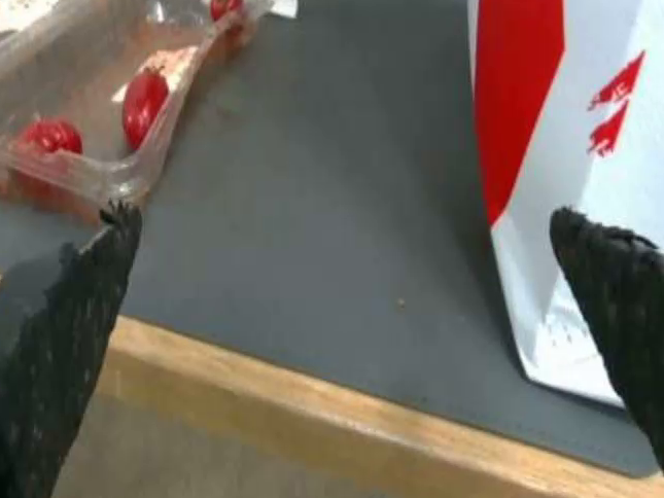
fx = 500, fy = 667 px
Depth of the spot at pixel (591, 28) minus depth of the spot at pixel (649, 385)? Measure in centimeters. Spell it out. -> Five centimetres
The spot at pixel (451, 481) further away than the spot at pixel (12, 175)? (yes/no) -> No
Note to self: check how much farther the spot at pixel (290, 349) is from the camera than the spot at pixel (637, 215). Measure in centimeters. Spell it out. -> Three centimetres
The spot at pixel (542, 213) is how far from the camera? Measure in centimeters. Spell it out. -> Seventeen centimetres
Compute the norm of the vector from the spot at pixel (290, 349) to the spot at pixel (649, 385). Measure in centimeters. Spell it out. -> Twelve centimetres
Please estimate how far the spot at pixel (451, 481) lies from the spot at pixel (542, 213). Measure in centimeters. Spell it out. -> Seven centimetres
